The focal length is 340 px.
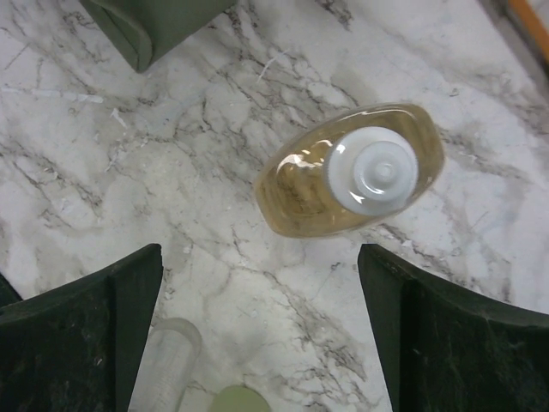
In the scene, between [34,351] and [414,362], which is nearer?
[34,351]

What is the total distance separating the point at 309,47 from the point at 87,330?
26.6cm

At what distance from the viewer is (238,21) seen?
281 mm

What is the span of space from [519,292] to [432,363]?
278mm

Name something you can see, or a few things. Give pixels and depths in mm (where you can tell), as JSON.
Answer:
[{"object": "marble table", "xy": [129, 154], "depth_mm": 294}, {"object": "upright amber plastic bottle", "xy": [296, 193]}]

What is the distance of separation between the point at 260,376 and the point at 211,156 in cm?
20.4

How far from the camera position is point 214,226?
297 mm

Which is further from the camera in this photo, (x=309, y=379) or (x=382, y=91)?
(x=309, y=379)

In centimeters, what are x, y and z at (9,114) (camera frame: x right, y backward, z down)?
(-23.4, -29.3, -8.2)

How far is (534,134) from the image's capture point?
0.28 metres

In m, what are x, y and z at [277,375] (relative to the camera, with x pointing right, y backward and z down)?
(0.001, -0.309, 0.154)

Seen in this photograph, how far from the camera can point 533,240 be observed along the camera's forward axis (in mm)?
291

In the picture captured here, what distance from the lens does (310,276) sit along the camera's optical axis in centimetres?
29.9

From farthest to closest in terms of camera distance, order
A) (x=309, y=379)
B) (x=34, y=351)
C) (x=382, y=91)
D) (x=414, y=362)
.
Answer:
(x=309, y=379) → (x=382, y=91) → (x=414, y=362) → (x=34, y=351)

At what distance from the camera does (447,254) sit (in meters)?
0.29

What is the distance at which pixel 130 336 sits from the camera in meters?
0.12

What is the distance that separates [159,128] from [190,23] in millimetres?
89

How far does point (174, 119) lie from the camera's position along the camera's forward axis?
0.29 m
